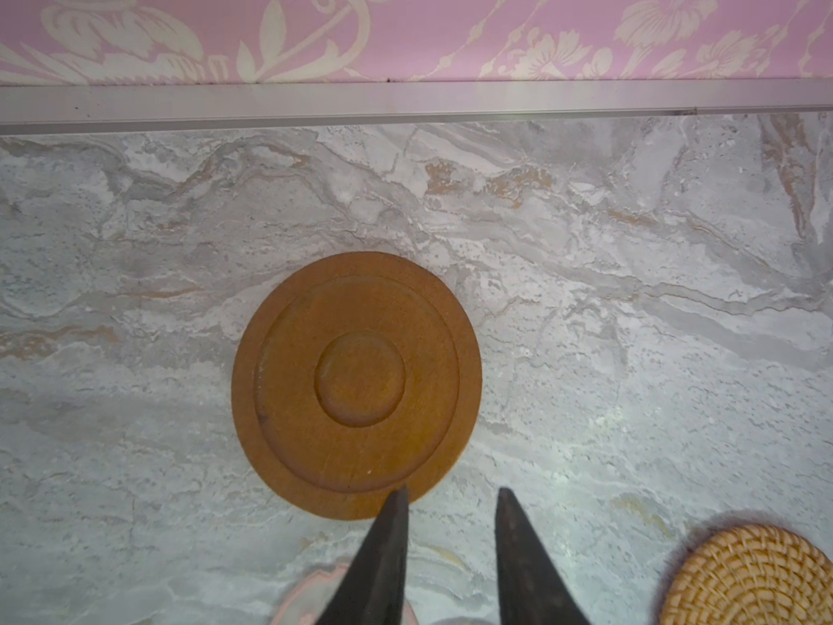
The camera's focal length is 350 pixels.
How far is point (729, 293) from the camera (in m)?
0.20
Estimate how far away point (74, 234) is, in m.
0.16
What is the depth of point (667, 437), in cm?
17.7
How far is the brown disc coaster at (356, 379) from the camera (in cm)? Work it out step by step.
Actual size: about 10.9 cm
Edge pixels: (238, 434), (474, 334)
Size in pixels = sqrt((474 - 238)^2 + (434 - 334)^2) = 256 px
Distance from the camera = focal length * actual size / size in pixels = 350 * 10.9 / 256 = 14.9 cm
